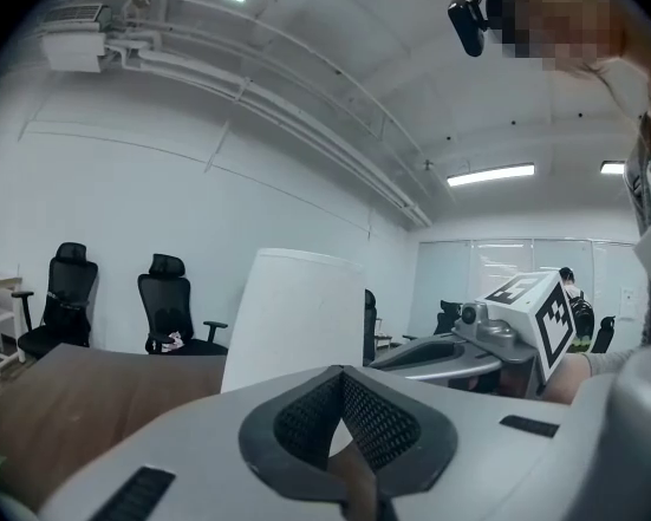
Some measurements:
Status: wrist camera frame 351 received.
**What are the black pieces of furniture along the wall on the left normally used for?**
They are office chairs, used for sitting on.

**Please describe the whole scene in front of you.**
You are looking across a brown table in a room with white walls, exposed ceiling pipes and bright ceiling lights. Black office chairs stand along the wall, and a tall white object rises just beyond the gripper. On the right there is another grey device with a cube carrying black-and-white markers, and a person can be seen in the background.

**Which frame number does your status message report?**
The status message reports frame 351.

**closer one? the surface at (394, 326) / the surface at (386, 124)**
the surface at (386, 124)

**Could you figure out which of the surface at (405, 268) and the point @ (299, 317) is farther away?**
the surface at (405, 268)

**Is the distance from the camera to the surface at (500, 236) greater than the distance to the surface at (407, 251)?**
no

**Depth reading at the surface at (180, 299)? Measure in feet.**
4.4 ft

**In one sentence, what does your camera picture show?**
It shows a white-walled room with black office chairs and a brown table, seen past a grey and black gripper close to the camera.

